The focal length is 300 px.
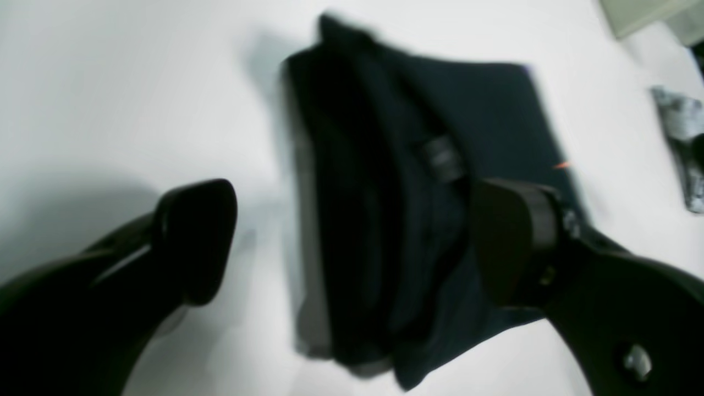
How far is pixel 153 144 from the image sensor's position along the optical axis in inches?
5.57

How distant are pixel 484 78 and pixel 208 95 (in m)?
0.23

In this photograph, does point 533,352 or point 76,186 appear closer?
point 76,186

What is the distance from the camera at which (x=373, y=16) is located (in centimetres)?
22.5

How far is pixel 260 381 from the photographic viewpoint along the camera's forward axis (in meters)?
0.14

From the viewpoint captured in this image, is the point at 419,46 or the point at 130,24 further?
the point at 419,46

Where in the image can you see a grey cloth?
(685, 138)

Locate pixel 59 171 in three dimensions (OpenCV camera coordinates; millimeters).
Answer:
(-127, -12, 124)

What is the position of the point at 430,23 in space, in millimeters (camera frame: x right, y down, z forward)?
(62, -150, 251)

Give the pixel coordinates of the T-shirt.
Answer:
[385,165]

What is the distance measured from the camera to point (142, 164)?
0.14 metres

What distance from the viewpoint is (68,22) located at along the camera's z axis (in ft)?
0.45

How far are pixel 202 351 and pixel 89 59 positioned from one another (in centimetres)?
14.4

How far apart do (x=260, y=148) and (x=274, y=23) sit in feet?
0.27

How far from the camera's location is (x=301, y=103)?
0.584 ft

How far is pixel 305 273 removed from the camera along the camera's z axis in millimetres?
158

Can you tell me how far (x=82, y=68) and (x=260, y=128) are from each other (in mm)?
82

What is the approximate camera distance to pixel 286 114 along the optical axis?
0.17 meters
